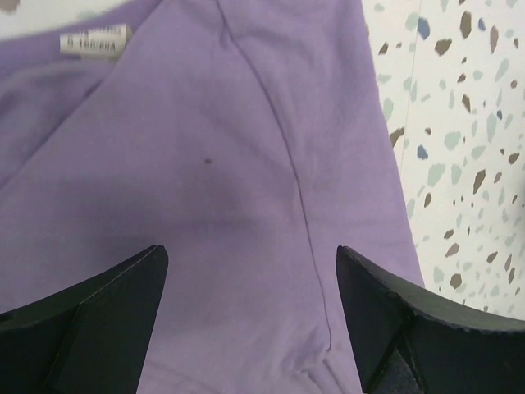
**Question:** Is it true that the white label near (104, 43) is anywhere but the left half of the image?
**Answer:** no

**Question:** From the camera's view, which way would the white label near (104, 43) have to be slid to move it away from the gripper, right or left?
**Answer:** left

